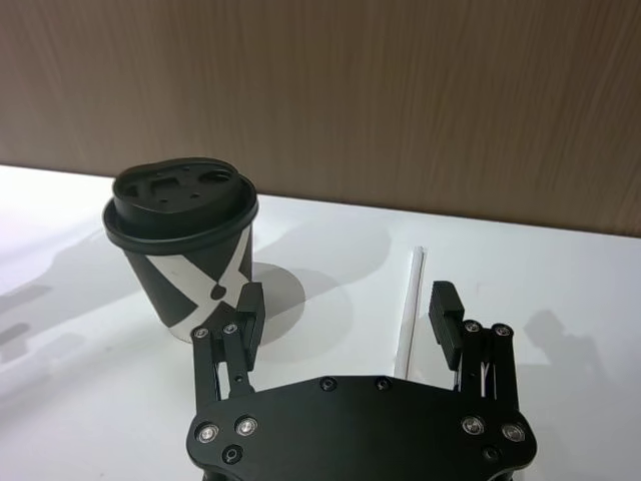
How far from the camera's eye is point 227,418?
0.110 m

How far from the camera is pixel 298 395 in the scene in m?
0.116

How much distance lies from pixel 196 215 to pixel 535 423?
228 mm

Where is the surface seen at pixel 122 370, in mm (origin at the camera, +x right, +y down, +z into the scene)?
(-130, 85, 255)

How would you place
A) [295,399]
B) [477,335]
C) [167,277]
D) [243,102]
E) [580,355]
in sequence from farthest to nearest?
[243,102] > [580,355] > [167,277] > [477,335] > [295,399]

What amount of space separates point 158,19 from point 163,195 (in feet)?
0.750

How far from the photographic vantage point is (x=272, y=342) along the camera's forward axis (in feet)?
0.900

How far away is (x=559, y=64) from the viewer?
0.302 meters

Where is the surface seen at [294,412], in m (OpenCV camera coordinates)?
(-0.008, 0.049, 0.111)

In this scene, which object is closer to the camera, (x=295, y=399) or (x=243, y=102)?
(x=295, y=399)

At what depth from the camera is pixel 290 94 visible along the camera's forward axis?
36.6 cm

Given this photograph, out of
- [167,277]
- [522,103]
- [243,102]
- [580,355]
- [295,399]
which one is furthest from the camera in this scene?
[243,102]

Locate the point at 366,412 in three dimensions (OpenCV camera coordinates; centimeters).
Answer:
(1.2, 4.8, 11.0)

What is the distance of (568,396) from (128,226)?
283 mm

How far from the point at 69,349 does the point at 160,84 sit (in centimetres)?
26.2

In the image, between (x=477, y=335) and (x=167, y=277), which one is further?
(x=167, y=277)

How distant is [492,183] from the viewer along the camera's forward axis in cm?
36.7

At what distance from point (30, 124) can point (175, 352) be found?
38.1 cm

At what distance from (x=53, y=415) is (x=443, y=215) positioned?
0.352 meters

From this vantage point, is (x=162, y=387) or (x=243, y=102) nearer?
(x=162, y=387)

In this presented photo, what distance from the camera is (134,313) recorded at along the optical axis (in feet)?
0.976

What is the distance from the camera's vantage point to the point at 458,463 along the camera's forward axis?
9.7 centimetres

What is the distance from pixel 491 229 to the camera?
0.380 metres
